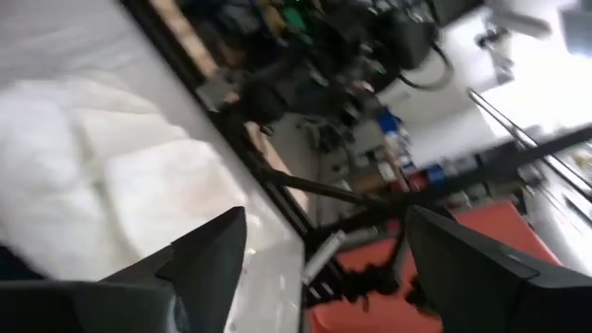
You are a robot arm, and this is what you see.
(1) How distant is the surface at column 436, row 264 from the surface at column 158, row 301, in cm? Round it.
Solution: 7 cm
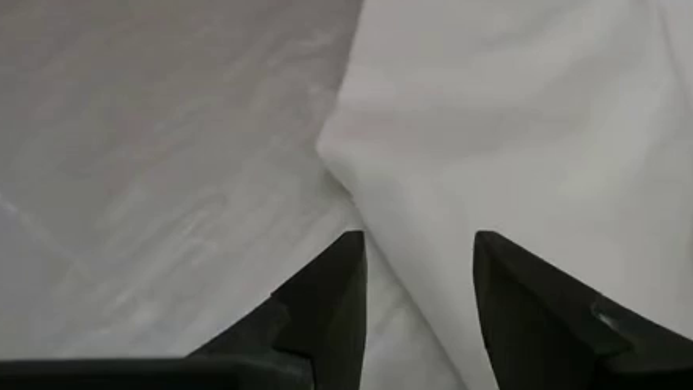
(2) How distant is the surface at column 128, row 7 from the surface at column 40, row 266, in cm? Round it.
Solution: 12 cm
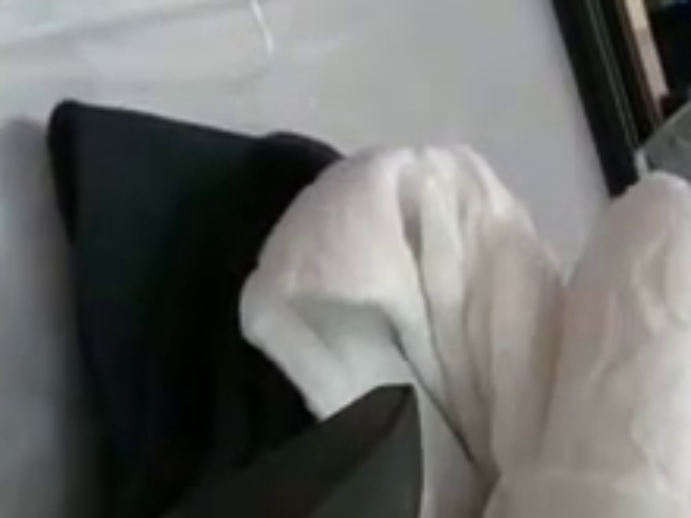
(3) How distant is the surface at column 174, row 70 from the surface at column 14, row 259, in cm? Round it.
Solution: 7 cm
